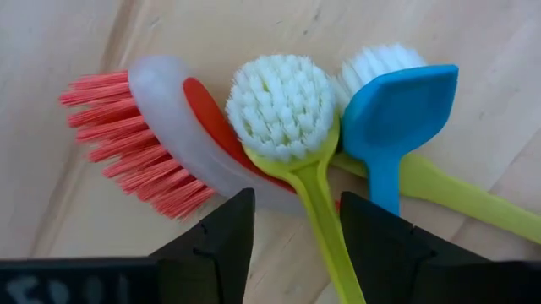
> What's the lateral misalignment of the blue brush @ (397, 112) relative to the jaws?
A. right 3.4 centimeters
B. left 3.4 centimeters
A
